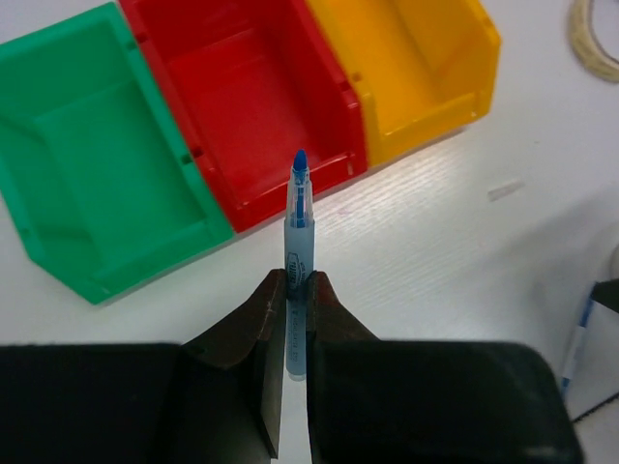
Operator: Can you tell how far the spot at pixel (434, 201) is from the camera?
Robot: The spot at pixel (434, 201) is at a depth of 13.5 inches.
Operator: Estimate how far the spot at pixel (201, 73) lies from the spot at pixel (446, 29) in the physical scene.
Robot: The distance from the spot at pixel (446, 29) to the spot at pixel (201, 73) is 8.4 inches.
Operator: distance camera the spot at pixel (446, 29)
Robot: Looking through the camera, the spot at pixel (446, 29) is about 12.2 inches away.
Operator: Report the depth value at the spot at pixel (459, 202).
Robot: Looking through the camera, the spot at pixel (459, 202) is about 13.6 inches away.
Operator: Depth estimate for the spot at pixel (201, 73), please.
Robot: The range from the camera to the spot at pixel (201, 73) is 13.1 inches.
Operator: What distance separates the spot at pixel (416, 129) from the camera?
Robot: The range from the camera to the spot at pixel (416, 129) is 11.9 inches.
